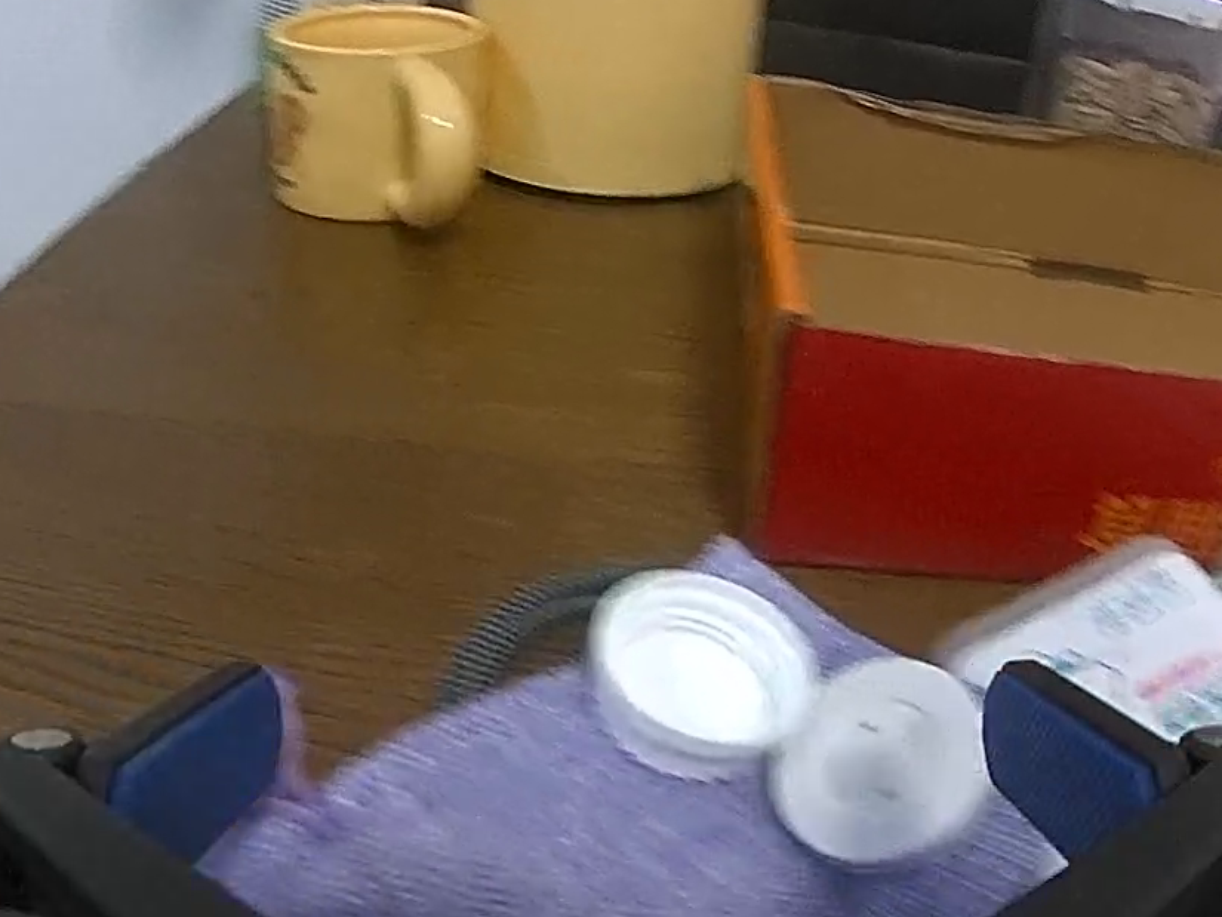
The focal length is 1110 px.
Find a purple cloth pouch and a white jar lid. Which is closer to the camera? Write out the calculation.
Purple cloth pouch: pixel (496, 836), depth: about 16.1 cm
White jar lid: pixel (702, 676), depth: about 19.4 cm
Compare the depths: 16.1 < 19.4
Closer: purple cloth pouch
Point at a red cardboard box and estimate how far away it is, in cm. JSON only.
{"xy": [966, 381], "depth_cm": 24.7}
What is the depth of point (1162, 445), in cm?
25.2
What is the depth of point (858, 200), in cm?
46.0
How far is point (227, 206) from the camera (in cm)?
46.8
